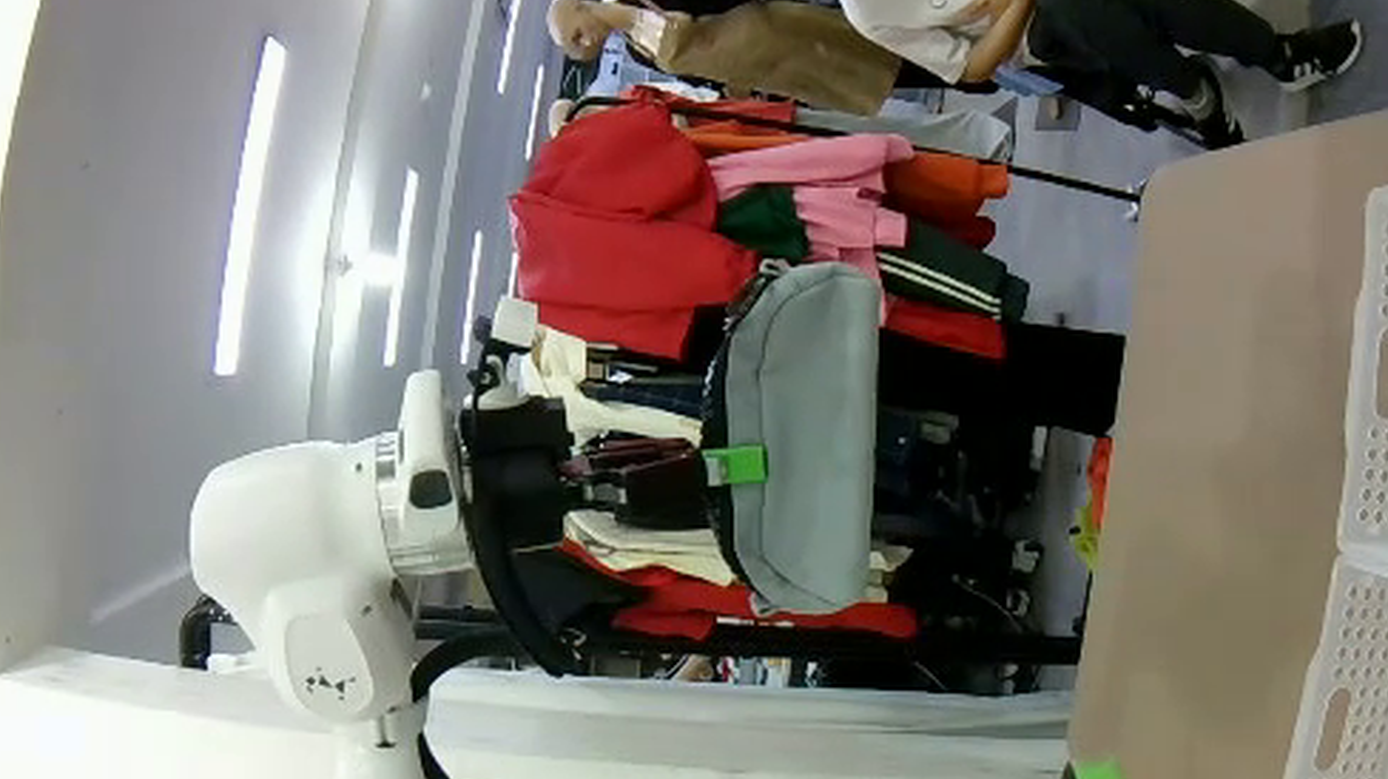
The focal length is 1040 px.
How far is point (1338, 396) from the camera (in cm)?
64.3
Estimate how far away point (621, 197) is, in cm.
177.2
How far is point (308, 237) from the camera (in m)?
3.447
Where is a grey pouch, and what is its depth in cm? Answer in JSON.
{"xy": [789, 390], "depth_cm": 61.9}
